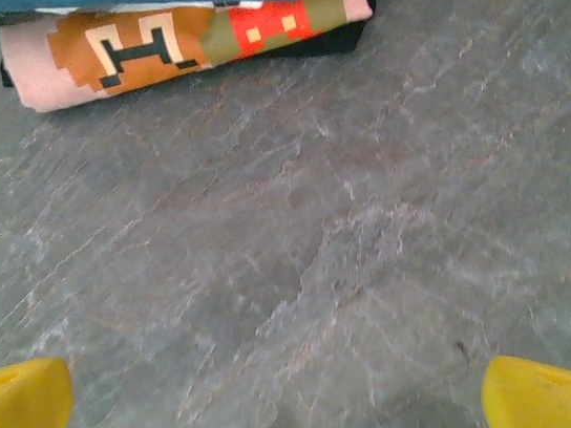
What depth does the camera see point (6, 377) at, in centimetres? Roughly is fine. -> Close to 8 cm.
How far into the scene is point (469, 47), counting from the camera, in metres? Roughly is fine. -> 0.24 m, roughly.
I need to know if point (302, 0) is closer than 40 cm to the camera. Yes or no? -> yes
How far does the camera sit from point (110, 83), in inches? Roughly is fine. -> I'd say 10 in.
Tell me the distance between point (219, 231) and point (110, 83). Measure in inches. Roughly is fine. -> Looks like 5 in.
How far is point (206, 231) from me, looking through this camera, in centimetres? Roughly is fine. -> 22 cm.
